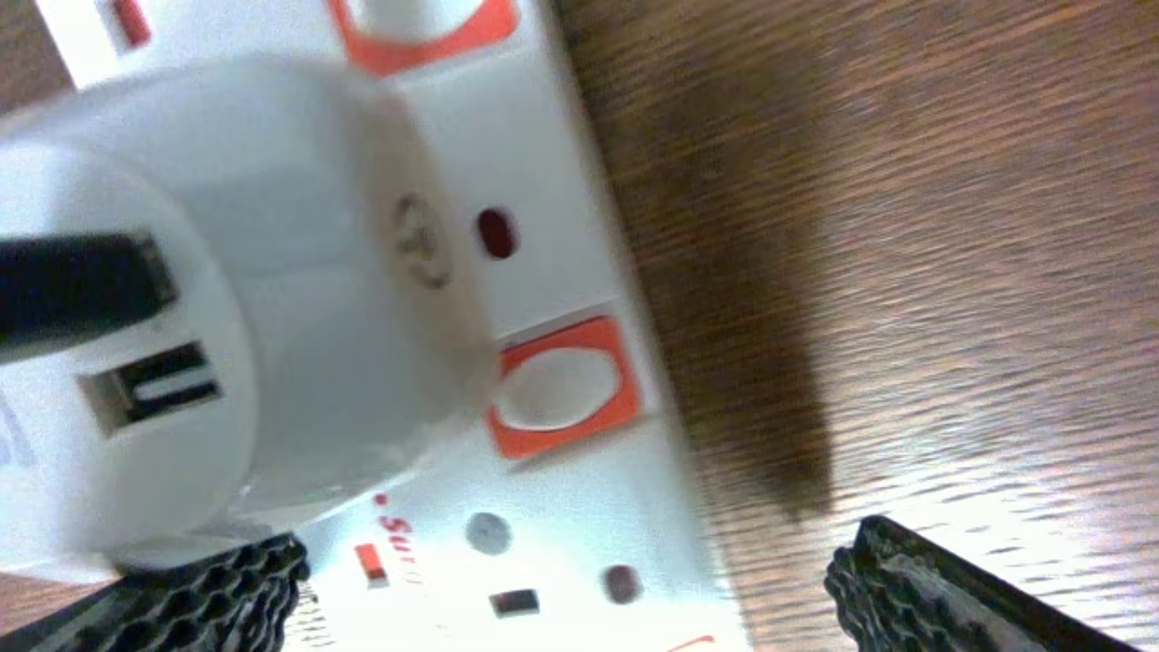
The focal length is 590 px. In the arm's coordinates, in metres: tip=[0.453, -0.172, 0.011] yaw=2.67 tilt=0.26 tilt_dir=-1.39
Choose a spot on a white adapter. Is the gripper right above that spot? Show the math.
White adapter: pixel (203, 426)
Spot straight below the gripper: (572, 539)
Gap right in the image: about -0.027 m
Gap up in the image: about 0.035 m
Image right, in the arm's axes = (cos(yaw), sin(yaw)) = (cos(2.67), sin(2.67)) = (-0.891, 0.454)
Image up, in the arm's axes = (-sin(yaw), cos(yaw)) = (-0.454, -0.891)
Move = gap right * image right + gap up * image up = -0.027 * (-0.891, 0.454) + 0.035 * (-0.454, -0.891) = (0.008, -0.043) m
Target = tip + move = (0.453, -0.172) + (0.008, -0.043) = (0.461, -0.215) m
Distance to move = sqrt(0.008^2 + (-0.043)^2) = 0.044 m
Lined up (within 0.02 m)? 0.044 >= 0.02, so no
